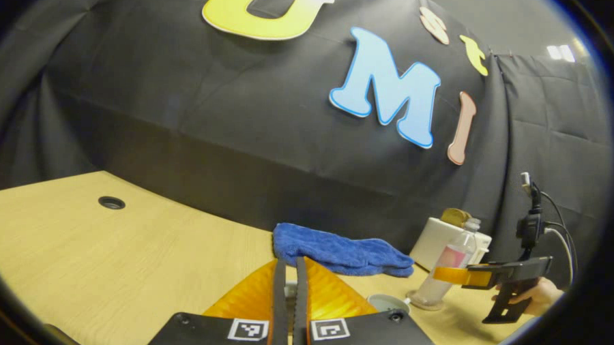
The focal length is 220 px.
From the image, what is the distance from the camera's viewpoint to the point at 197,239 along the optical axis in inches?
13.11

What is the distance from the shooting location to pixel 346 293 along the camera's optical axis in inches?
3.75

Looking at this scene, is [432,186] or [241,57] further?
[432,186]

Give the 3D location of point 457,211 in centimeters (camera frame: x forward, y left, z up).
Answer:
(52.2, -44.5, -13.2)

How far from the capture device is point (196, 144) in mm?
444

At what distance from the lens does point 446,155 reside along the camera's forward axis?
2.132 ft

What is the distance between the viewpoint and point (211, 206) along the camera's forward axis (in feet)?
1.576

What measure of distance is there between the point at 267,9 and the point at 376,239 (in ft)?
2.651

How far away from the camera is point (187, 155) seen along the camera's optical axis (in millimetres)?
443

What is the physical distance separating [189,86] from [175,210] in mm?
323

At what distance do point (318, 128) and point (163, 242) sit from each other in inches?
16.83

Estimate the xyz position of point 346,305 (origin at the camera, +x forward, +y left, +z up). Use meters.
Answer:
(0.083, -0.020, -0.071)

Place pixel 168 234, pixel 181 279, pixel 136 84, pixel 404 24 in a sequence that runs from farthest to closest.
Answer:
pixel 404 24
pixel 136 84
pixel 168 234
pixel 181 279

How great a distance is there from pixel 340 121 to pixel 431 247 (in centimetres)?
49.6

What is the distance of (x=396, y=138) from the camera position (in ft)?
1.902

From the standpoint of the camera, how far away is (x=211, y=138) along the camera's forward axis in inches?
17.73

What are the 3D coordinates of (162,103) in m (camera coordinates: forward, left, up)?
(0.401, 0.332, 0.182)

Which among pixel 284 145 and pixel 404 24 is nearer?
pixel 284 145

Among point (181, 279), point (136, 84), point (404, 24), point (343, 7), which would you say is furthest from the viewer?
point (404, 24)

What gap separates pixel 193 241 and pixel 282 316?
31.4cm

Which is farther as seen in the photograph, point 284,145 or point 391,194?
point 391,194

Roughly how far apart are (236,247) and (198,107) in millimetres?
352

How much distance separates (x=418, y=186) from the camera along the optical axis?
0.625m
